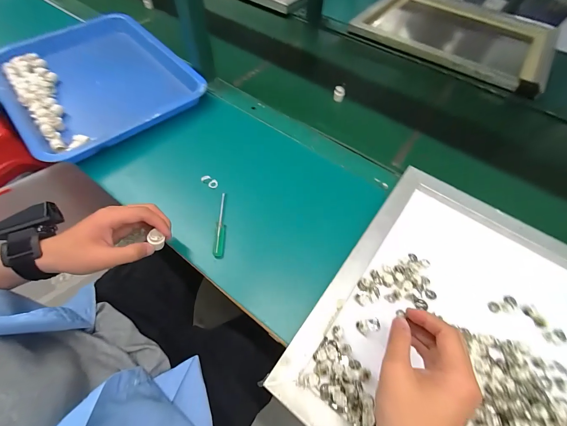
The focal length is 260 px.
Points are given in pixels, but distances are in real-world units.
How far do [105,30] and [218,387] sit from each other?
928mm

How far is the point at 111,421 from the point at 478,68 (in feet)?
3.126

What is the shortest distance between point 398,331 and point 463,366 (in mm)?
60

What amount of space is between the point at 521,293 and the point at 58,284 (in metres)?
0.813

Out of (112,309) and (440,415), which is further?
(112,309)

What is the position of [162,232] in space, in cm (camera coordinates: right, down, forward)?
(-16.2, 2.6, 34.8)

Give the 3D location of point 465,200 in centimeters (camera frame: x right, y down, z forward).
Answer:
(30.4, -2.2, 43.3)

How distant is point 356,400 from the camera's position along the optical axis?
301mm

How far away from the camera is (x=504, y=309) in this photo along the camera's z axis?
1.184 feet

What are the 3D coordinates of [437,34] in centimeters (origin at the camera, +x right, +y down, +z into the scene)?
(55.0, -63.8, 92.7)

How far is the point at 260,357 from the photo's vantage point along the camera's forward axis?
0.495m

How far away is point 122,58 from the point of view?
712 millimetres

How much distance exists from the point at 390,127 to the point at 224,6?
30.36 inches

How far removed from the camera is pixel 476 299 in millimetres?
371

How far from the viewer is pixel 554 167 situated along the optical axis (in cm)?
53.1

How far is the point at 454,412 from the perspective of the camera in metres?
0.209

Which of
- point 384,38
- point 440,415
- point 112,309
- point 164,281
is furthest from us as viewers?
point 384,38

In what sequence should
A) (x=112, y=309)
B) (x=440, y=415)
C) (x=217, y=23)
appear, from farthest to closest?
(x=217, y=23), (x=112, y=309), (x=440, y=415)

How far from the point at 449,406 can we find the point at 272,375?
0.582 feet

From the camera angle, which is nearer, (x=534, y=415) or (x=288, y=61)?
(x=534, y=415)

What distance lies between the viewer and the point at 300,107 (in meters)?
0.602

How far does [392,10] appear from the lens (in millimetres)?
872

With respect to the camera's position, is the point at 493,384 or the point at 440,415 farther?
the point at 493,384
